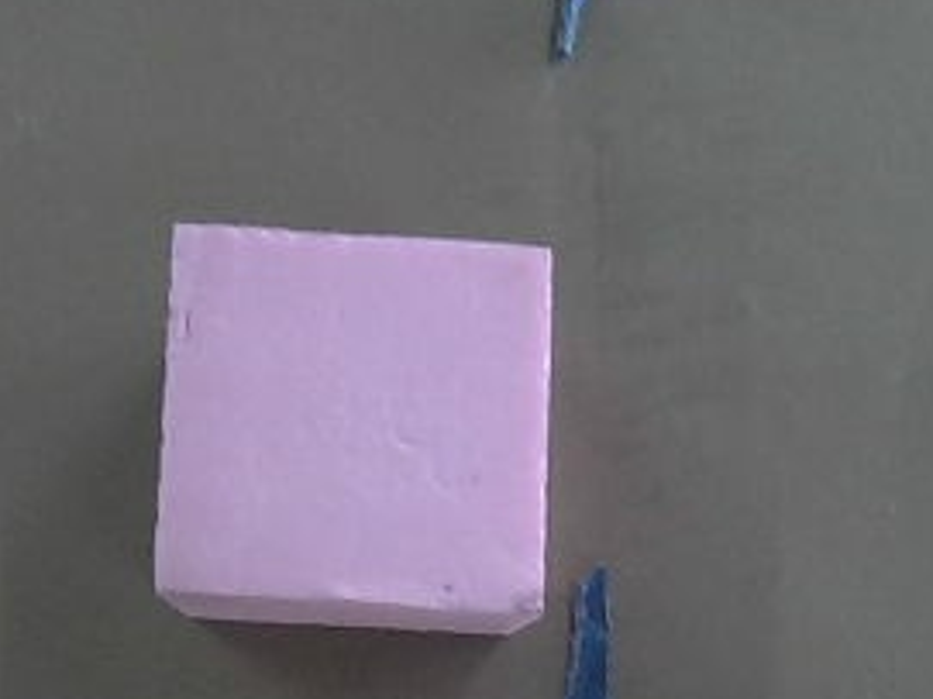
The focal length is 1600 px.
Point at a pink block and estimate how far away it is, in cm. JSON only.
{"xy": [352, 380], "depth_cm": 25.6}
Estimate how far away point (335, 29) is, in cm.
32.5
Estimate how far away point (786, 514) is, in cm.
31.9
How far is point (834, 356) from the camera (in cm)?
32.4
